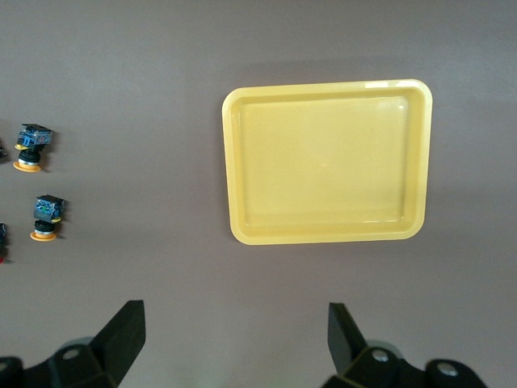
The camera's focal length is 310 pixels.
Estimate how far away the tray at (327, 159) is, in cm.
50.7
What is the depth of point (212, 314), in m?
0.618
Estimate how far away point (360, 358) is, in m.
0.105
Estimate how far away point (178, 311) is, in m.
0.619
